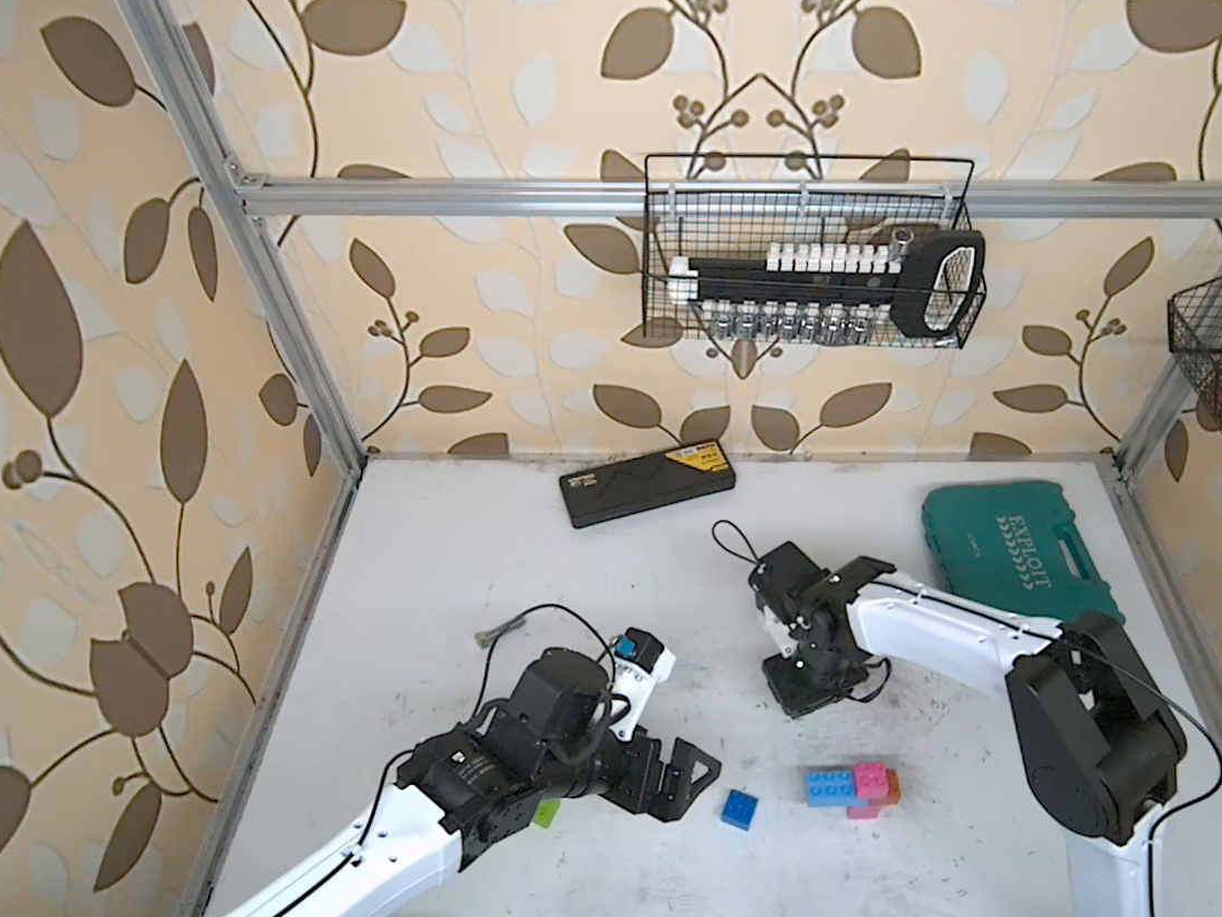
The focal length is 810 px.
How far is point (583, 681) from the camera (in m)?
0.605
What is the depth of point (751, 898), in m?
0.837
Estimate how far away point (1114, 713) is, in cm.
56.2
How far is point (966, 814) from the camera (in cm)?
89.2
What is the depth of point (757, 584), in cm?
82.6
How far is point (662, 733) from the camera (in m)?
0.954
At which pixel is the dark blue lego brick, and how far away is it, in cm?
(739, 807), 88.0 cm
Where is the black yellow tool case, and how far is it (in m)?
(611, 490), 1.167 m
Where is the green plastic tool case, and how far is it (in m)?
(1021, 545), 1.058 m
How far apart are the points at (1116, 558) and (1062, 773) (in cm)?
68.3
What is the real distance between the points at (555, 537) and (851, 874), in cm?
59.6
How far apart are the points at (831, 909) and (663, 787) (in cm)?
27.7
